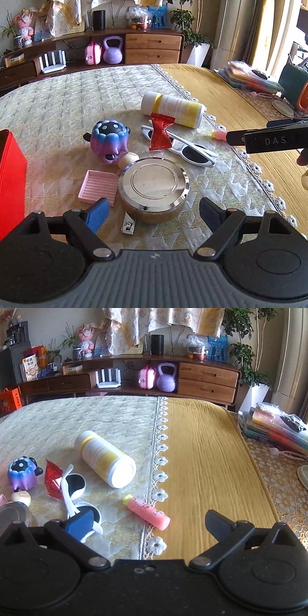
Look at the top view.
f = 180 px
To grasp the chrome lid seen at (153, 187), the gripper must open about 72 millimetres.
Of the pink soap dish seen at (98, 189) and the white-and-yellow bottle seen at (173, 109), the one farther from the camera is the white-and-yellow bottle.
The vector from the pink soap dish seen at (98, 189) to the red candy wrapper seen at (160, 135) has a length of 107 millimetres.
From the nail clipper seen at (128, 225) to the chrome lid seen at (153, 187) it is 50 millimetres.
